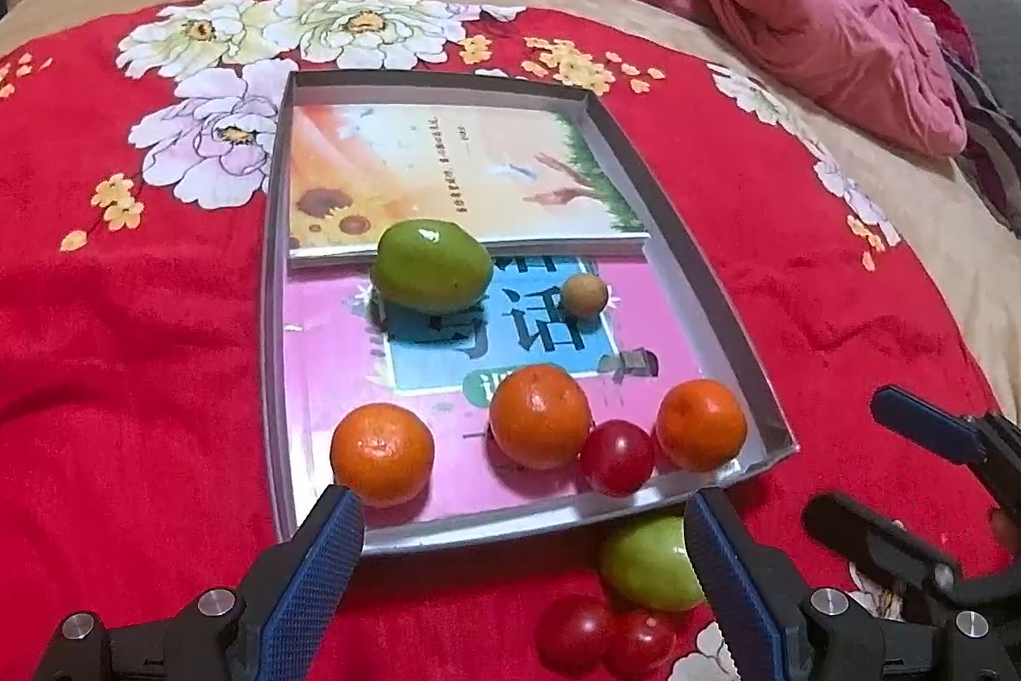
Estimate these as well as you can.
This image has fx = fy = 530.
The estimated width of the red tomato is 3.1 centimeters.
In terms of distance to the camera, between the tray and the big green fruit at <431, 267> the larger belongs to the tray.
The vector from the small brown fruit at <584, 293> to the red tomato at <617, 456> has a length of 8.9 centimeters.
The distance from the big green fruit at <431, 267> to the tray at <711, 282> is 15.5 centimeters.
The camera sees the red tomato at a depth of 20.4 centimeters.
